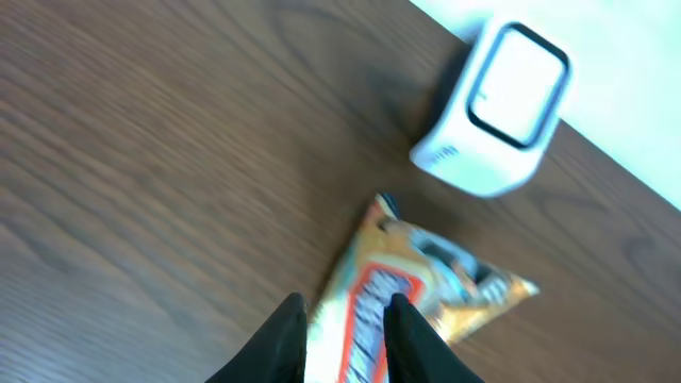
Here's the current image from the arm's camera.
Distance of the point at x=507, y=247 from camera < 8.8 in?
No
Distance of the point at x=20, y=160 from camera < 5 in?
No
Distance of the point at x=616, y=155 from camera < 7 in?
No
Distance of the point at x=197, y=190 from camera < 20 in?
Yes
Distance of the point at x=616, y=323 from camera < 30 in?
Yes
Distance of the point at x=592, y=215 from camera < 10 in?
No
